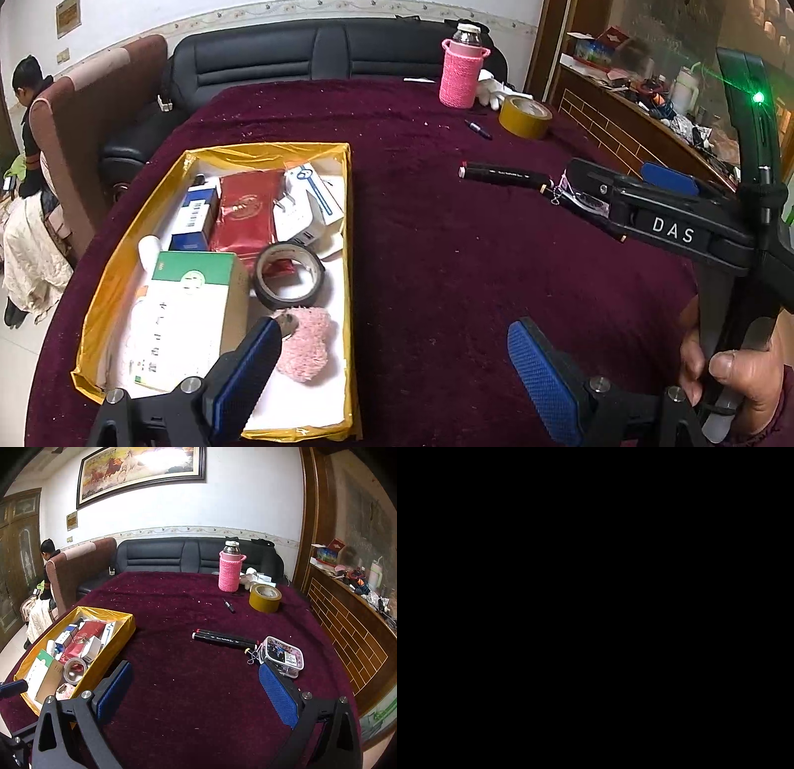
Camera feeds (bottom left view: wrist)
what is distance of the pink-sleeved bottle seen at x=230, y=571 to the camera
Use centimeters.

51.0 cm

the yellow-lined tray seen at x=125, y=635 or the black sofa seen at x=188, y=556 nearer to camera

The yellow-lined tray

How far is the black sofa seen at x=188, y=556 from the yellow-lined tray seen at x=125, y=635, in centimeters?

129.3 cm

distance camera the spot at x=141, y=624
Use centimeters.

38.8 cm

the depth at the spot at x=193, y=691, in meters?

0.239 m

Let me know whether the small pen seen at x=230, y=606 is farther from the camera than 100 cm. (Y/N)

N

